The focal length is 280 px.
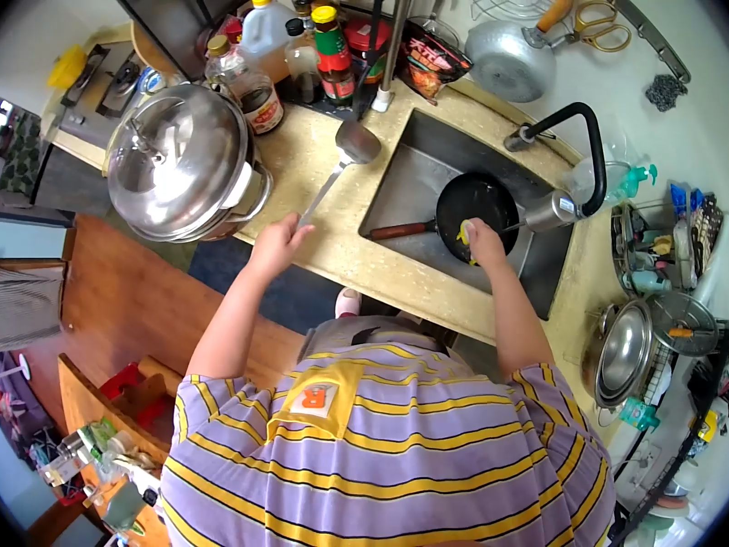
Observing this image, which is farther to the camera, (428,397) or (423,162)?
(423,162)

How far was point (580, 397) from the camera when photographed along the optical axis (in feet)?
1.972

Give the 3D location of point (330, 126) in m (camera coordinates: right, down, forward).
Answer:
(-0.077, -0.335, 0.578)

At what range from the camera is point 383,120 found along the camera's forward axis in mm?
597

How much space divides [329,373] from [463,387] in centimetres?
15.6

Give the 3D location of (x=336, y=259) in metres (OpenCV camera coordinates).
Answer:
(-0.059, -0.031, 0.602)

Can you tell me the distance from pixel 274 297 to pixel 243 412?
3.527 ft

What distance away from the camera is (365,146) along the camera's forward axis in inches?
20.52

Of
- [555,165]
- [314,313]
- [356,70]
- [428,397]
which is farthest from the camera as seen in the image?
[314,313]

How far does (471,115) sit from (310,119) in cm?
40.6

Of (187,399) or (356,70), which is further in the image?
(356,70)

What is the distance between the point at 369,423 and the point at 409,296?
15.45 inches

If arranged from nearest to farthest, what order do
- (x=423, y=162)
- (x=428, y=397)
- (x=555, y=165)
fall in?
1. (x=428, y=397)
2. (x=555, y=165)
3. (x=423, y=162)

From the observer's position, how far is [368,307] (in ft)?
5.180

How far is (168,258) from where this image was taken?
4.279ft

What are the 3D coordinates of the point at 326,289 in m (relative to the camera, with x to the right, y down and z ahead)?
(-0.183, 0.079, 1.366)

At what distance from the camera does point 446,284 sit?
62.1cm

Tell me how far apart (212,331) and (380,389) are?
0.883ft

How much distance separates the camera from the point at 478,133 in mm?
607

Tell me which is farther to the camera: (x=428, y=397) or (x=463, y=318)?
(x=463, y=318)

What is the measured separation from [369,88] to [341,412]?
24.91 inches

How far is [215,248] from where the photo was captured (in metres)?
1.419

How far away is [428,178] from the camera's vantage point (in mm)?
827
